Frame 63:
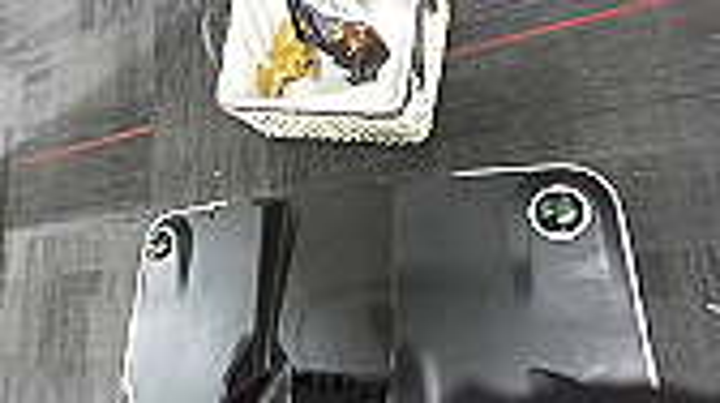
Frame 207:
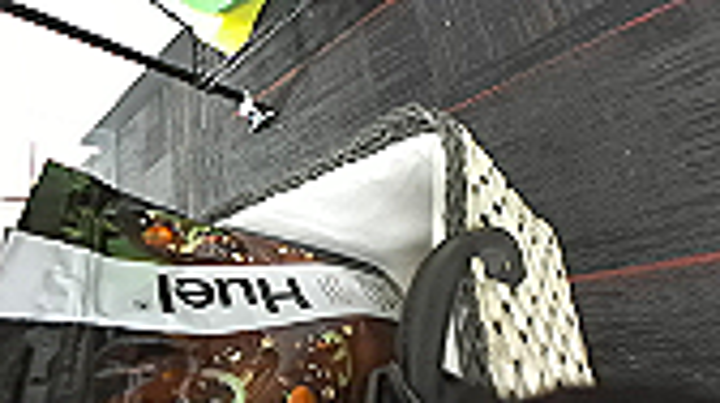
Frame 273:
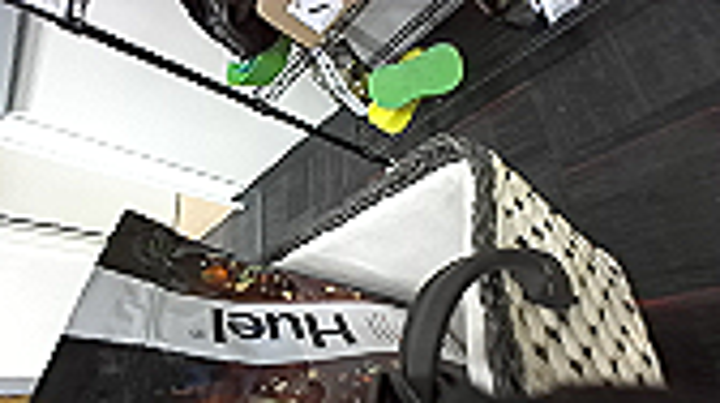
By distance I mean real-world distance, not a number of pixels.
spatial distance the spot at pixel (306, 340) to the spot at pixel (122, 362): 105 mm
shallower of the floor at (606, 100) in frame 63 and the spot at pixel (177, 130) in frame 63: the floor at (606, 100) in frame 63
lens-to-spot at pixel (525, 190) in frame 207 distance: 370 mm
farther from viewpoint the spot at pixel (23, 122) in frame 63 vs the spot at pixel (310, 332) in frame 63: the spot at pixel (23, 122) in frame 63
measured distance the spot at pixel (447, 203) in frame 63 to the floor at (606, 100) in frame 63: 393 mm
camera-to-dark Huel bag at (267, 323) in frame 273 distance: 245 mm
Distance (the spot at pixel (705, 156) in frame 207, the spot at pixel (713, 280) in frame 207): 96 mm
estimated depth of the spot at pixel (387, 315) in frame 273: 289 mm
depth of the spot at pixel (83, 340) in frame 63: 1014 mm
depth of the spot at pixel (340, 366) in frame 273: 234 mm
